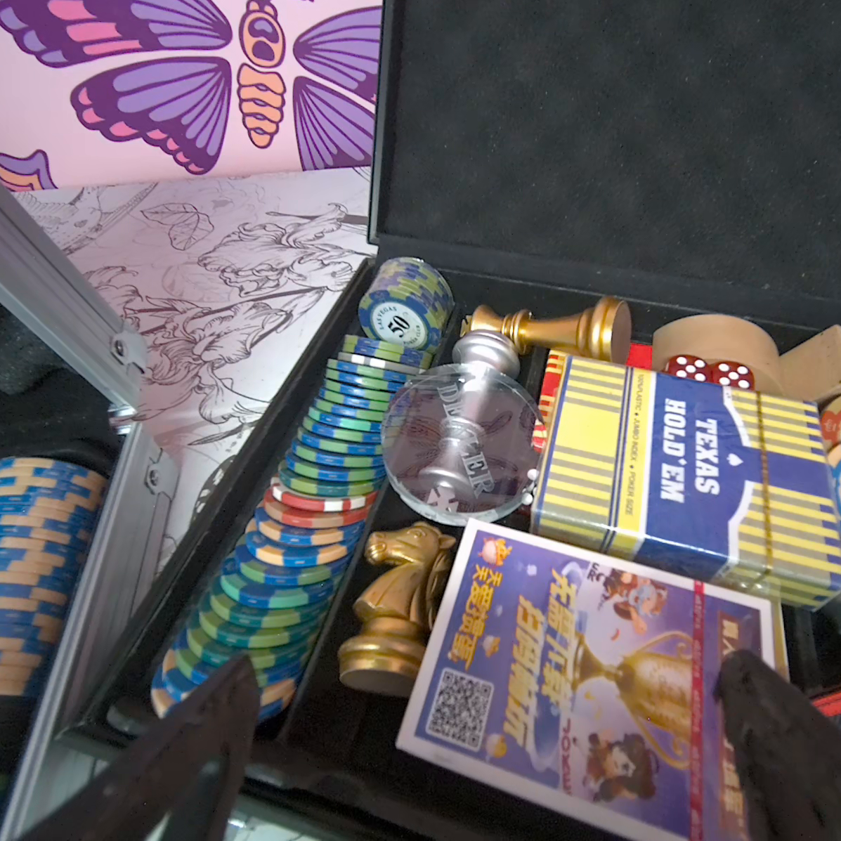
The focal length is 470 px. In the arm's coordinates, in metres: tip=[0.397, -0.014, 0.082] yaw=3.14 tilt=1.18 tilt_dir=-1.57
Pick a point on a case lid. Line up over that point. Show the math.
Case lid: at (29, 268)
Where the gripper would land: (493, 718)
Gap right in the image ≈ -0.138 m
Gap up in the image ≈ 0.099 m
Image right, in the arm's axes = (cos(yaw), sin(yaw)) = (cos(3.14), sin(3.14)) = (-1.000, 0.002)
Image up, in the arm's axes = (-sin(yaw), cos(yaw)) = (-0.002, -1.000)
Move = gap right * image right + gap up * image up = -0.138 * (-1.000, 0.002) + 0.099 * (-0.002, -1.000) = (0.138, -0.099) m
New position = tip + move = (0.397, -0.014) + (0.138, -0.099) = (0.535, -0.113) m
Length of the move = sqrt(0.138^2 + (-0.099)^2) = 0.170 m
Lined up before moving (within 0.02 m)? 0.170 >= 0.02, so no
